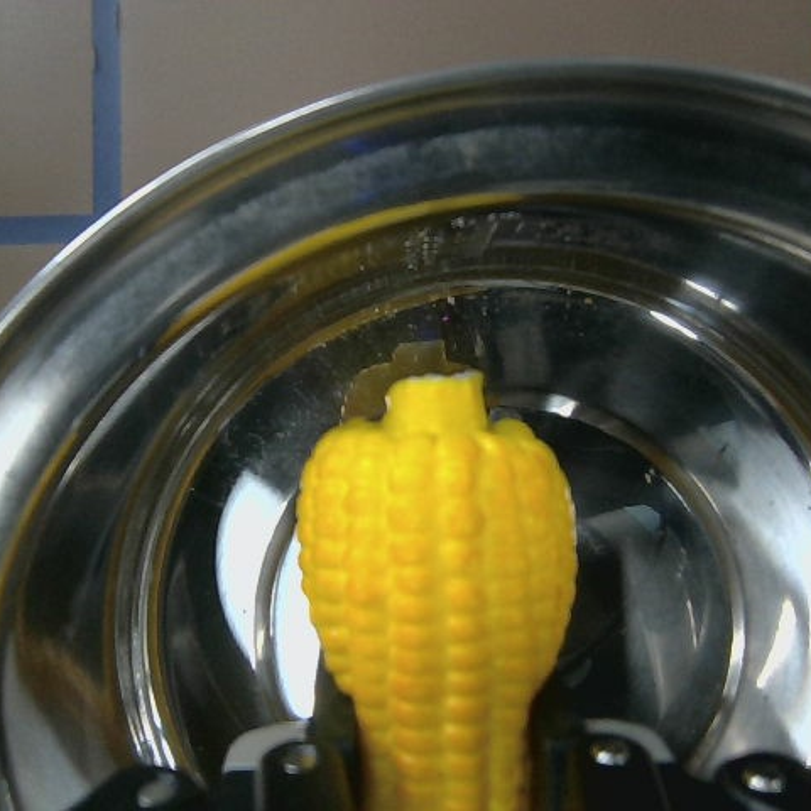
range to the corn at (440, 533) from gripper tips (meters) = 0.046
